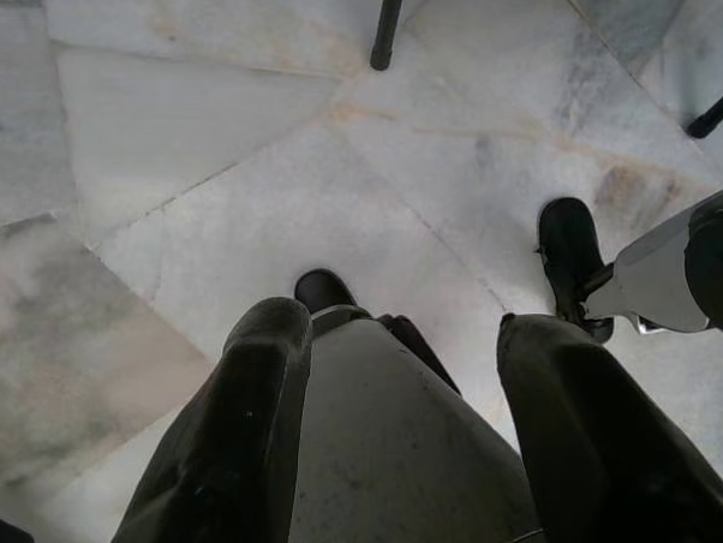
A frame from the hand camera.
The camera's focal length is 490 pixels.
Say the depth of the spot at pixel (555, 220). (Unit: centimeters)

62.3 cm

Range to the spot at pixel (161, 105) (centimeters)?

59.1 cm

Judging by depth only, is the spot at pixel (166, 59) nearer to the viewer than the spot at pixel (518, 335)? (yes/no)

no

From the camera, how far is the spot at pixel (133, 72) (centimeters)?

58.6 cm

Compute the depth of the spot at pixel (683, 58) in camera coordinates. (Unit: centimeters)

62.0 cm

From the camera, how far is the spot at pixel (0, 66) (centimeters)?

57.6 cm

